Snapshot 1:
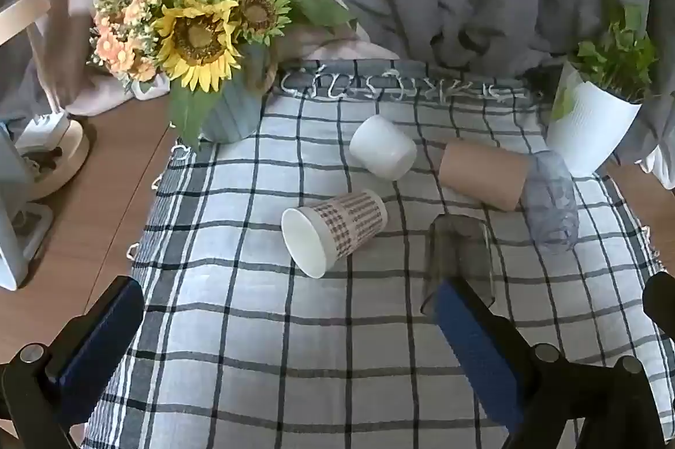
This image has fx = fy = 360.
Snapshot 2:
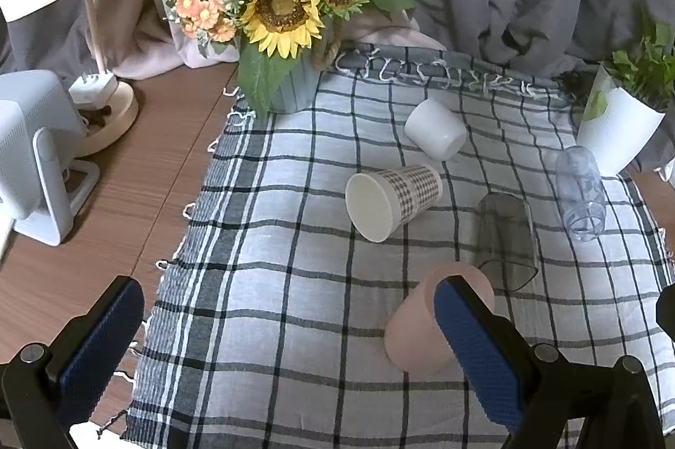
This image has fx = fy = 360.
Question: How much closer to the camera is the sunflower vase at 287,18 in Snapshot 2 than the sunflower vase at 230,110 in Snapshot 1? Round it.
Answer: 12 cm.

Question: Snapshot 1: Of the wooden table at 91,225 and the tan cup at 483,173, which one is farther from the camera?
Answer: The wooden table.

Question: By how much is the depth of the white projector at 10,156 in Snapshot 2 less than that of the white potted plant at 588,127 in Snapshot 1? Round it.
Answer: 7 cm.

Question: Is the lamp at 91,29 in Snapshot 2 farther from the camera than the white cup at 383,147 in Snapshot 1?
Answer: Yes.

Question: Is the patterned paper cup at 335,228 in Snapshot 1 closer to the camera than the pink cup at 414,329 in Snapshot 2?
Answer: No.

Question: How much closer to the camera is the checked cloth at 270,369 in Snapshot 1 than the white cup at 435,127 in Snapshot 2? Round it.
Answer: 13 cm.

